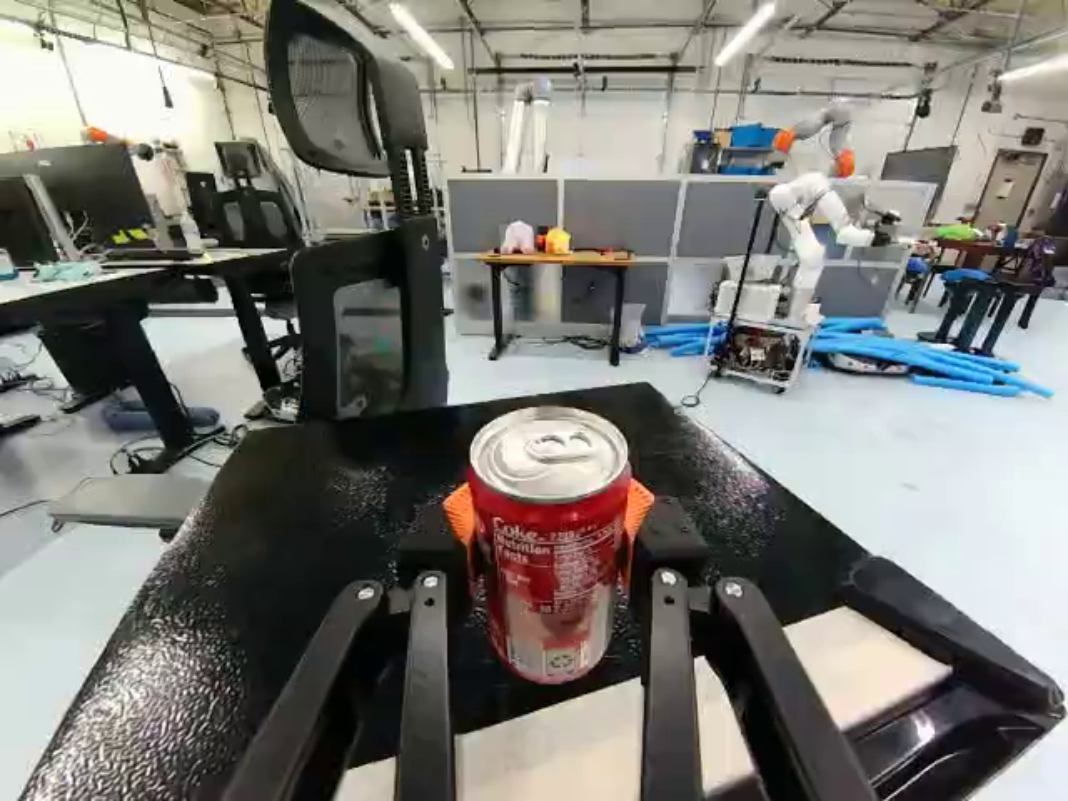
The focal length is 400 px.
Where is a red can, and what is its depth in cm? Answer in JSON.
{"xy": [551, 468], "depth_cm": 13.3}
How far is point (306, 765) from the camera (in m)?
0.084
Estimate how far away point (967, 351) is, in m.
2.875
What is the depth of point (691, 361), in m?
3.025
